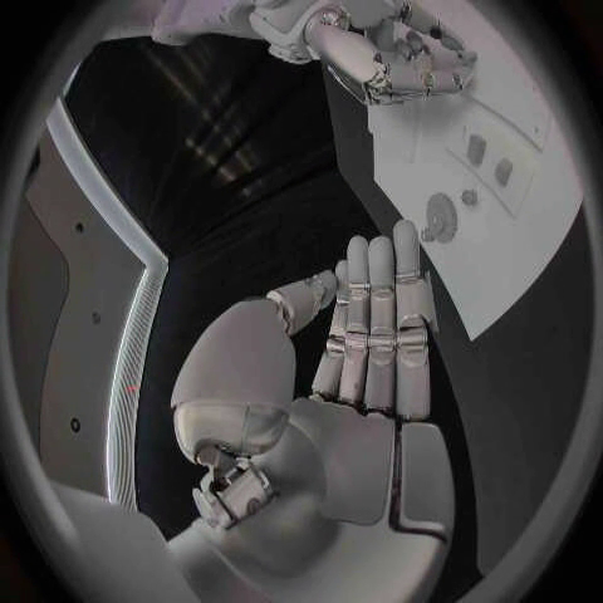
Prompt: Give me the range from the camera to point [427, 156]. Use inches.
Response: around 7.0 in

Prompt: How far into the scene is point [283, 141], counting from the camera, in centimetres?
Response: around 109.0 cm

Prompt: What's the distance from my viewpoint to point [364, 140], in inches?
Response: around 13.8 in

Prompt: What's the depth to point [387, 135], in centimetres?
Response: around 24.7 cm

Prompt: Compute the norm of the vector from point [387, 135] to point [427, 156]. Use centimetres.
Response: around 11.4 cm

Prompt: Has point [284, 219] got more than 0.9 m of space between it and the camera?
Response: yes

